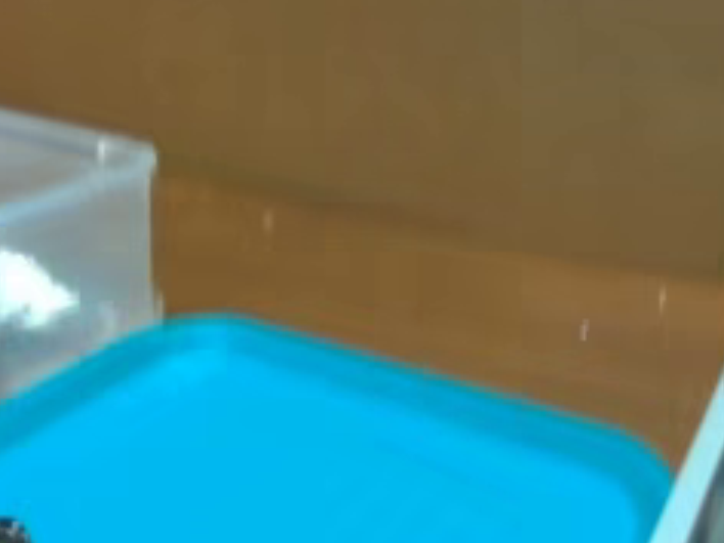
depth of pixel column 544, row 259 (inches) ... 26.1
pixel column 363, row 41 depth value (inches) ... 27.5
measured distance pixel column 157, row 237 to pixel column 621, row 489 (inches) ... 16.1
3D distance between pixel column 544, row 259 and pixel column 167, row 133 (inches) ... 13.7
pixel column 167, row 133 or pixel column 157, row 237 nearer camera ... pixel column 157, row 237
distance between pixel column 363, row 41 and pixel column 283, row 271 (inches) ... 6.8
depth difference (pixel column 170, row 204 farther than pixel column 621, row 489) (inches) ... 14.0
pixel column 283, row 271 z distance from camera (inches) ... 26.0
